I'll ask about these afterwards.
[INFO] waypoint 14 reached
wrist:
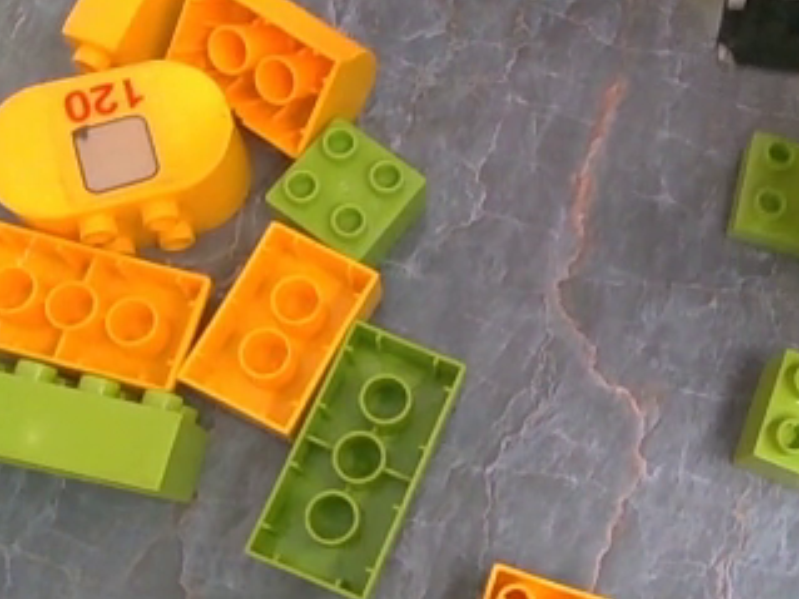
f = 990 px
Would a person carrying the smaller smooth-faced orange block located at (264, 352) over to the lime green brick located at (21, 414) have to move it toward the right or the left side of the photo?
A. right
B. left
B
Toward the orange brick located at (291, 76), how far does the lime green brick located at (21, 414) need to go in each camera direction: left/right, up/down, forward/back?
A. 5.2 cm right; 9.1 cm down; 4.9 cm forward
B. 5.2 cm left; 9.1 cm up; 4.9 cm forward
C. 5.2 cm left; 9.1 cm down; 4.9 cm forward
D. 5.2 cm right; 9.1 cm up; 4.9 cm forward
D
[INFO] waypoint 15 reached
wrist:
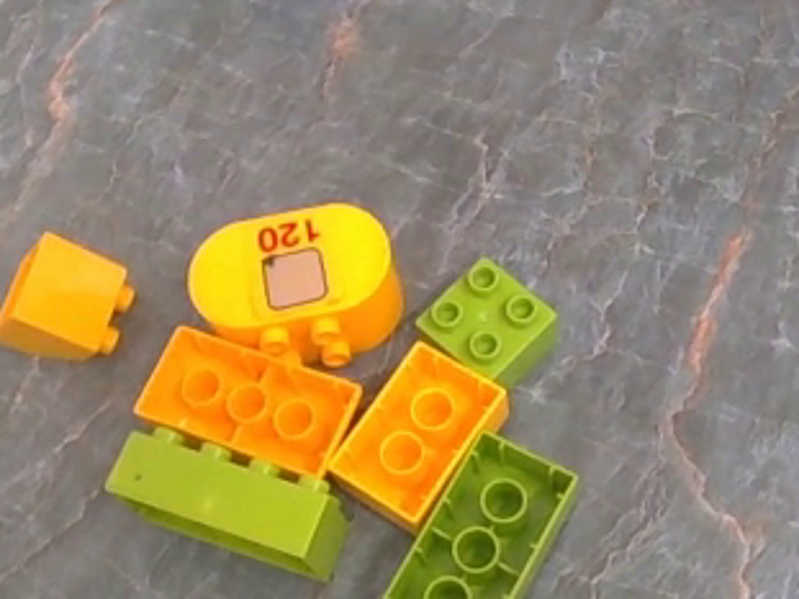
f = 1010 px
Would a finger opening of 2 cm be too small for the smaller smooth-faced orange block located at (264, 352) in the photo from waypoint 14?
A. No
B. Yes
B
